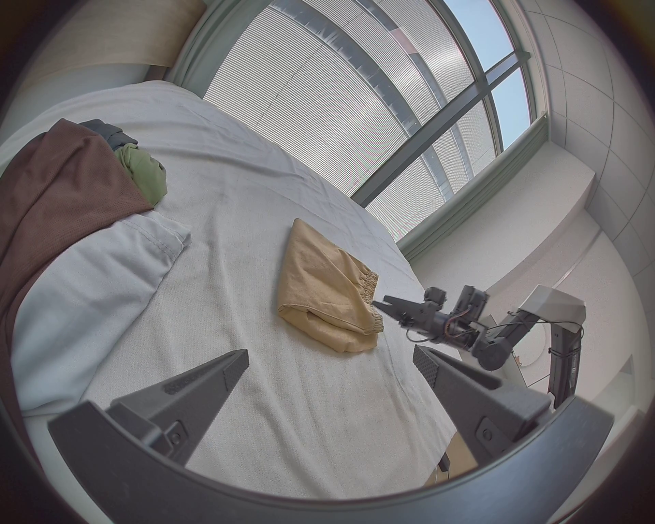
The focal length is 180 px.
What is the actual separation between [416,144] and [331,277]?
4.672 feet

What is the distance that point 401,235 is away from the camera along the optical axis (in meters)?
1.817

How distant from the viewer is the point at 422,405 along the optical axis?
0.327 m

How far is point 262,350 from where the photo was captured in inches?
7.99

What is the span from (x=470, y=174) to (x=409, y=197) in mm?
772

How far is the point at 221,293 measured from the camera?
21.0 cm

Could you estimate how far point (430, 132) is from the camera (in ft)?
3.470

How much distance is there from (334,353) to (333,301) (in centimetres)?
9.1

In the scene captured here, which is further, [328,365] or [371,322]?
[371,322]

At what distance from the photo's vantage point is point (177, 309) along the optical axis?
0.518 feet

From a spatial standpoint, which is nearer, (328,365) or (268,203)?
(328,365)

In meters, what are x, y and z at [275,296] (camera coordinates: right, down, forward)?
(-0.081, 0.054, 0.271)

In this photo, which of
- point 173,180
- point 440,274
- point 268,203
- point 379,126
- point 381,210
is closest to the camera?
point 173,180

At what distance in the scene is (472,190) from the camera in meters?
1.403

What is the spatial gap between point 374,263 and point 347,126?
0.999 m

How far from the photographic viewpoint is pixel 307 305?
25.6 cm

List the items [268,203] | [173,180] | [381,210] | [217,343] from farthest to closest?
1. [381,210]
2. [268,203]
3. [173,180]
4. [217,343]

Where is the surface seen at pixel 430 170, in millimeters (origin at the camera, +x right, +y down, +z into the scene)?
(913, -806, 1311)

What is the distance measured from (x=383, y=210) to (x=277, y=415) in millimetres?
1646

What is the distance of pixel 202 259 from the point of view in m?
0.216

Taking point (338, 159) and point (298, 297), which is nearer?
point (298, 297)

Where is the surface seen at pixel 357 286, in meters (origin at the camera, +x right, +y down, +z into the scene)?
(0.070, 0.055, 0.399)

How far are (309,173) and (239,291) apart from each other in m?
0.909
